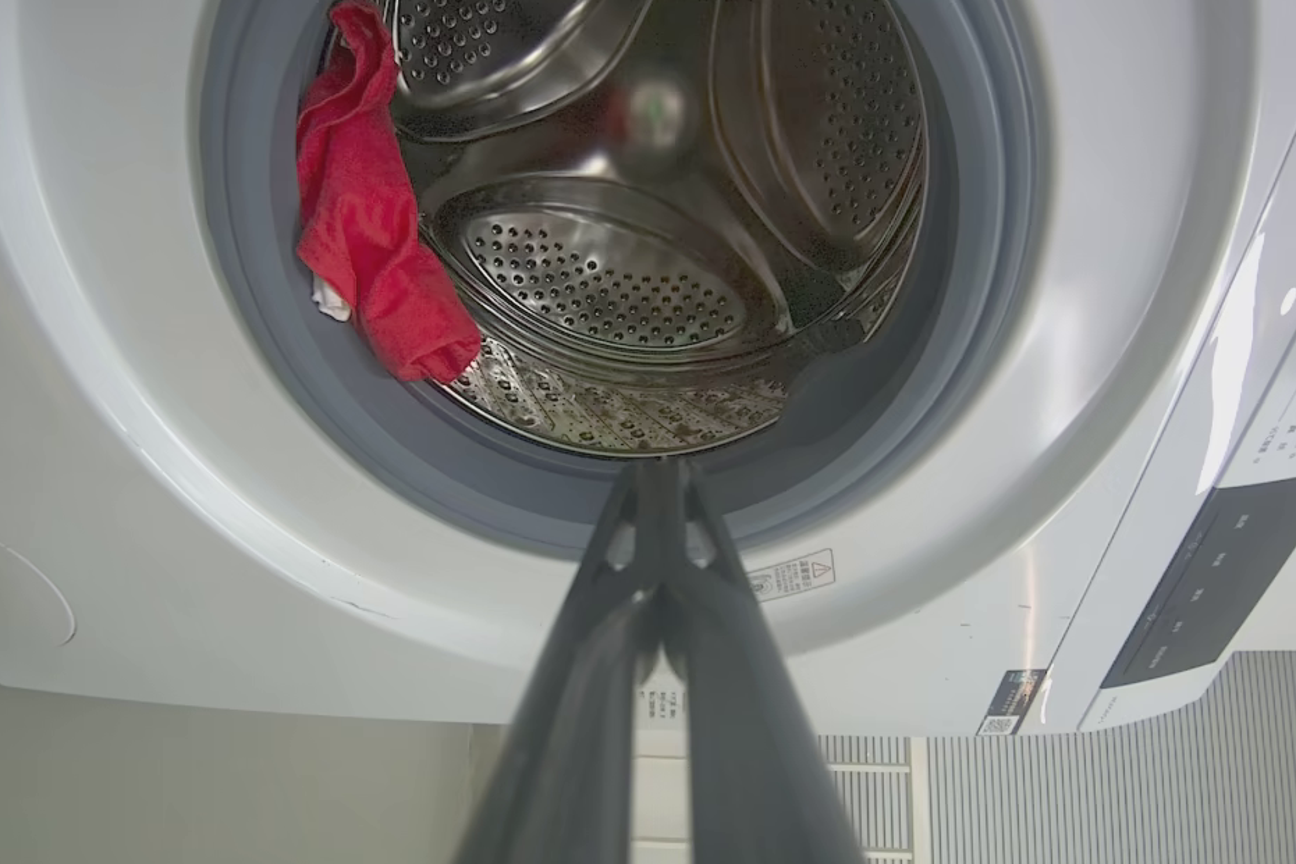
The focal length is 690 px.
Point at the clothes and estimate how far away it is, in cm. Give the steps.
Location: (368, 224)
Endpoints: (322, 72), (415, 380)
Span in the image = √((415 - 322)² + (380 - 72)²) = 322 px
True span ≈ 15.3 cm
Depth = focal length × true span / span in the image = 690 × 15.3 / 322 = 32.8 cm
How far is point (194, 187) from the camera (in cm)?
28.7
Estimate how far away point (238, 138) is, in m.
0.28
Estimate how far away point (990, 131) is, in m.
0.26
